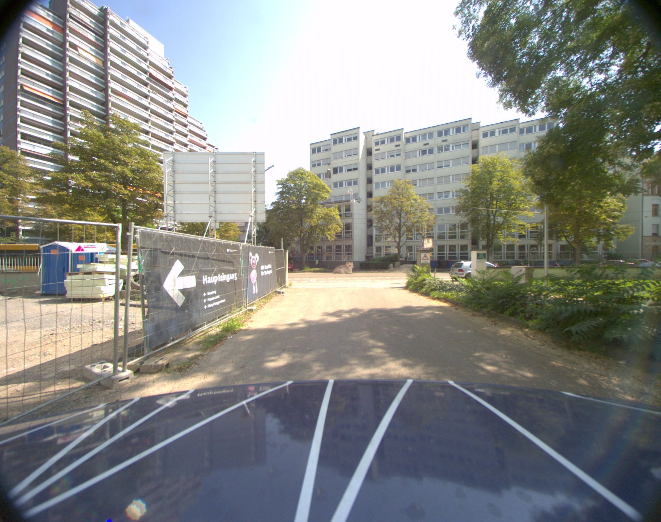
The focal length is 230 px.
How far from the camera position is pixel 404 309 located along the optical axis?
298 inches

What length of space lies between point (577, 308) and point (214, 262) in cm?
644

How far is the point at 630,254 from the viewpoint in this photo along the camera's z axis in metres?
40.7

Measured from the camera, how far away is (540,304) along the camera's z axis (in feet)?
16.4

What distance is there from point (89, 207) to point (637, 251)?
235 feet

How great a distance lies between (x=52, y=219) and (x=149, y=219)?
1012 inches

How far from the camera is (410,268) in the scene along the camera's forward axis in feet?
103

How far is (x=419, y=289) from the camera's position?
32.6ft

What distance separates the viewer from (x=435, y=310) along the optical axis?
7175 millimetres

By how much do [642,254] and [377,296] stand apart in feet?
194

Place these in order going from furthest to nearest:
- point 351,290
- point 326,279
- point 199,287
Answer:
point 326,279
point 351,290
point 199,287

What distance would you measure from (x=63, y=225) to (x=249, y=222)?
37508 mm

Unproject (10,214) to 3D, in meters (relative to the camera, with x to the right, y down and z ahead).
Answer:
(-22.50, -3.42, 16.23)

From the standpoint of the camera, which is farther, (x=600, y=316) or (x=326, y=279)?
(x=326, y=279)

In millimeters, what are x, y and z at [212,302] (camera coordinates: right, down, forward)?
(-2590, 842, 5041)

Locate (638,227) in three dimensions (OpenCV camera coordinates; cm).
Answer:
(5238, -621, 3966)

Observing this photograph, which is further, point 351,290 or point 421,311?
point 351,290

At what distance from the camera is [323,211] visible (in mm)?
33306

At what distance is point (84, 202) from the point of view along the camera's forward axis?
45.0ft

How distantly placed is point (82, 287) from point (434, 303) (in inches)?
500

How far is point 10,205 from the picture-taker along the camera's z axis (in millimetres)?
16672

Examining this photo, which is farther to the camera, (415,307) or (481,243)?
(481,243)

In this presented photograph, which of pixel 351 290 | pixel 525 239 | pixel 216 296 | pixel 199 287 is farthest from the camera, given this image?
pixel 525 239
